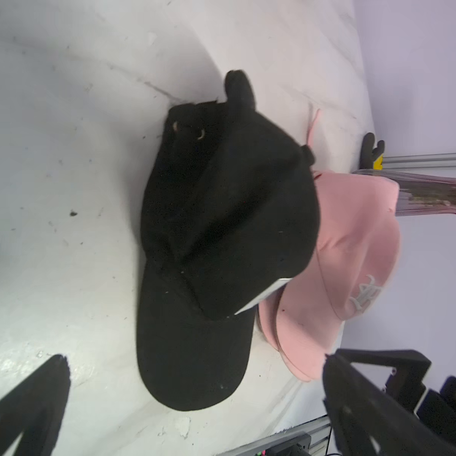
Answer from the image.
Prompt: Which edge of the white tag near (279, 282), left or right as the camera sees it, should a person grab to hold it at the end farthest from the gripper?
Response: right

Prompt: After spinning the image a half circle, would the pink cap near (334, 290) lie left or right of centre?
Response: left

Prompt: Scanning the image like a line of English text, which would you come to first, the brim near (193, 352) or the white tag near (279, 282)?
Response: the brim

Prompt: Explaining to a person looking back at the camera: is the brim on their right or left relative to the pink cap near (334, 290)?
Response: right

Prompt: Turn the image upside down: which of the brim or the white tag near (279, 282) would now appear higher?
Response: the brim

